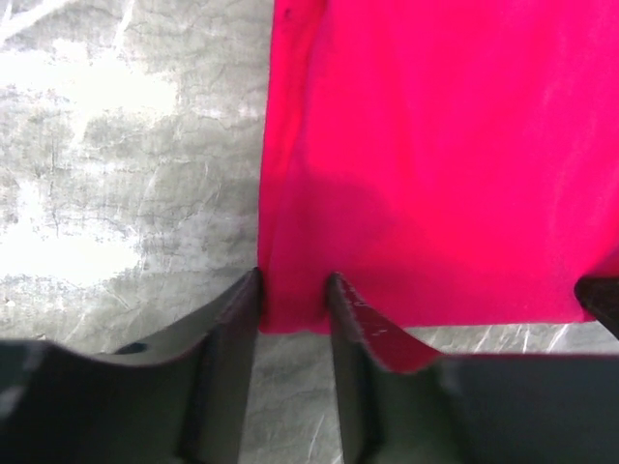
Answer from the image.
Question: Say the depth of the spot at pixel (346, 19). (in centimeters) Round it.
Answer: I'd say 14 centimeters.

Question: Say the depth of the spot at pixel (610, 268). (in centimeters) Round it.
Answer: I'd say 20 centimeters.

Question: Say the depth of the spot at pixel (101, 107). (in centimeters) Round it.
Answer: I'd say 13 centimeters.

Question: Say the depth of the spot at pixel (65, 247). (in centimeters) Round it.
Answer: I'd say 13 centimeters.

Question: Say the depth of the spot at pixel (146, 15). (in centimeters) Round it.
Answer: I'd say 12 centimeters.

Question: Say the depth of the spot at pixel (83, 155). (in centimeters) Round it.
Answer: I'd say 13 centimeters.

